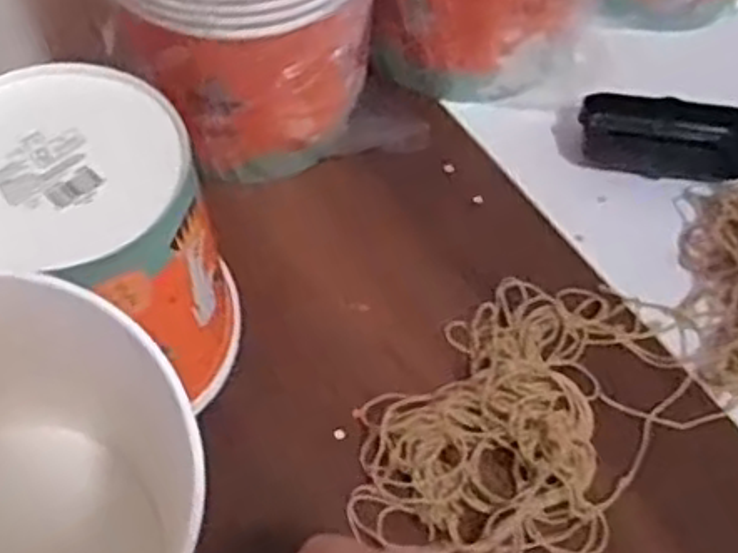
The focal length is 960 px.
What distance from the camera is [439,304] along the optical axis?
58.4 cm

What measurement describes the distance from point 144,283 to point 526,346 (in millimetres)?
227

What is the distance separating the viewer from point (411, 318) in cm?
57.6

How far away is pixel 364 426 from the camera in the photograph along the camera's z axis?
1.732 feet

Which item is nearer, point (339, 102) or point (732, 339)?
point (732, 339)

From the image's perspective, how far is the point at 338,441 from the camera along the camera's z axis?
52.3 cm

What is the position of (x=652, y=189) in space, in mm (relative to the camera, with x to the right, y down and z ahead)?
(179, -54, 643)

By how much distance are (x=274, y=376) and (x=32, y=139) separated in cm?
18.5

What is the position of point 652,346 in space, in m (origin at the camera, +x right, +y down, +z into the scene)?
(0.164, 0.042, 0.579)

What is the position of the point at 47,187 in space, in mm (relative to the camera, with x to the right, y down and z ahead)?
(-151, -42, 445)

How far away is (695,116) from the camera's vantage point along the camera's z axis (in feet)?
2.167

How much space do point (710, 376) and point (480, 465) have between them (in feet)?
0.477

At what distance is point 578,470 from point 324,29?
27.9 centimetres

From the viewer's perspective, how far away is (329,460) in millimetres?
517

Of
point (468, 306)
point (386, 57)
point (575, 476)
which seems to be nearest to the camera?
point (575, 476)

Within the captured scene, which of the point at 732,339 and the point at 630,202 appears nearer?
the point at 732,339

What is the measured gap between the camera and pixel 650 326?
585mm

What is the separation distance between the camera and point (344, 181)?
635 millimetres

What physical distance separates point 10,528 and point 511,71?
1.458ft

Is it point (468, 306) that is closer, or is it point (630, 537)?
point (630, 537)

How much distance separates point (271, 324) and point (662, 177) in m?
0.277

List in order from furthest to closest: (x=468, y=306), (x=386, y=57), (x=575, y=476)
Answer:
(x=386, y=57)
(x=468, y=306)
(x=575, y=476)

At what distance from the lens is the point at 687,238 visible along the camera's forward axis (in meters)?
0.628
